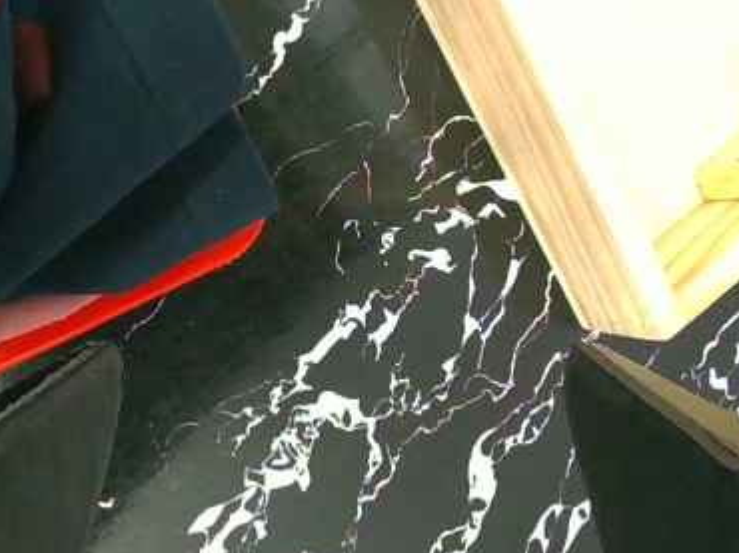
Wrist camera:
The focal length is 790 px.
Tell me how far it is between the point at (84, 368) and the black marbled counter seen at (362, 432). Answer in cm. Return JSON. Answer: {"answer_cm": 21.8}
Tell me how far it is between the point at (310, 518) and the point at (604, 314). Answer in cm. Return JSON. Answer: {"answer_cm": 15.8}
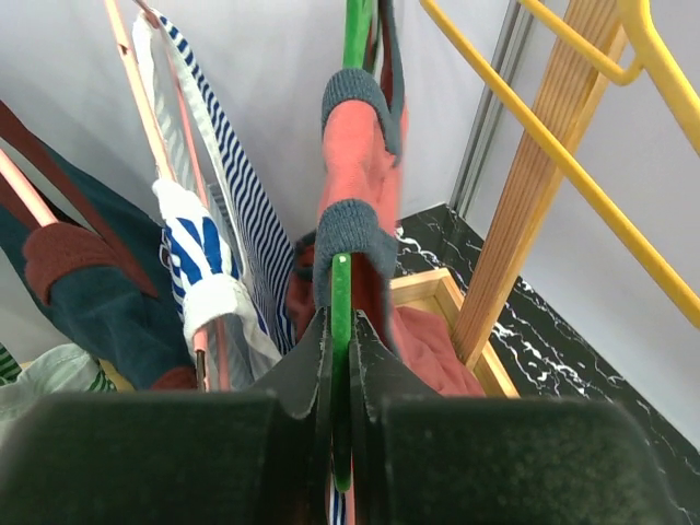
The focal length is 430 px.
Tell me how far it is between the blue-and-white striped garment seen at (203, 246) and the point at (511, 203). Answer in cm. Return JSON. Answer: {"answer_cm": 32.0}
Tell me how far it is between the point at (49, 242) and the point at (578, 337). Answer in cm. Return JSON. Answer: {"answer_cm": 64.9}
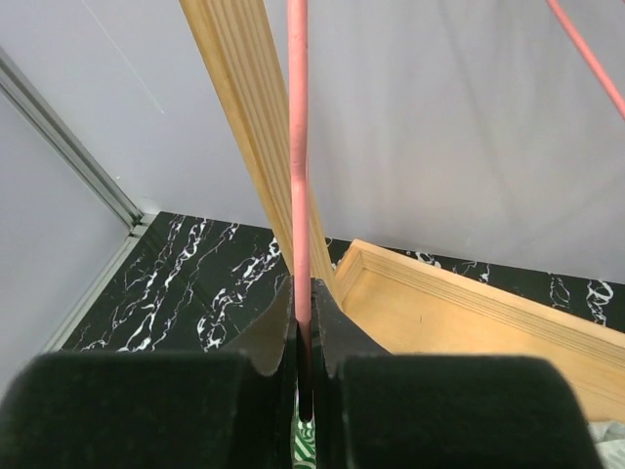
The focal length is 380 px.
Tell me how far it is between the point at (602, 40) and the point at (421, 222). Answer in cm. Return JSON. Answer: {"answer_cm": 27.5}
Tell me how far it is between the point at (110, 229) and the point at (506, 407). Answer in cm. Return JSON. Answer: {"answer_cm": 82.3}
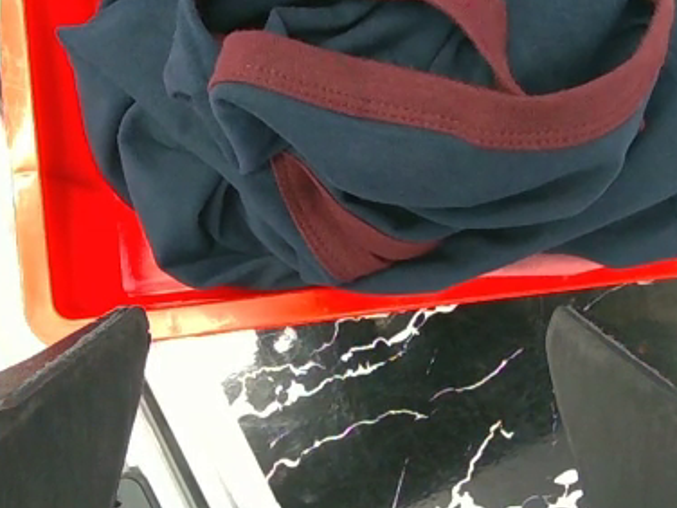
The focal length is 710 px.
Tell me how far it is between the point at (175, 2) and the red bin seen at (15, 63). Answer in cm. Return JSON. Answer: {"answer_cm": 8.6}
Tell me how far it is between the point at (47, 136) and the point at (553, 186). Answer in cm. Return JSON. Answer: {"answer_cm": 21.0}
